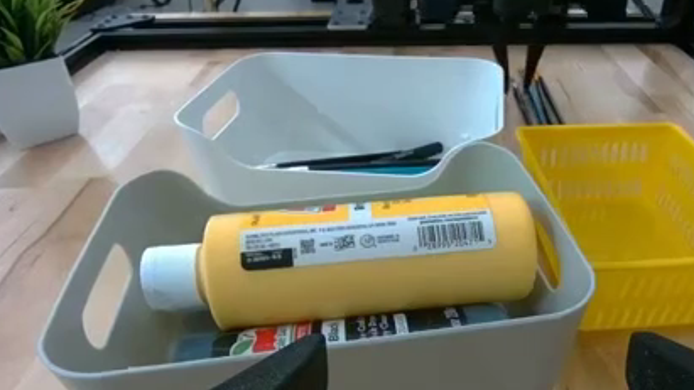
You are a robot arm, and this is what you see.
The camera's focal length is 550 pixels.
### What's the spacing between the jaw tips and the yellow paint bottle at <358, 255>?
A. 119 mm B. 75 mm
A.

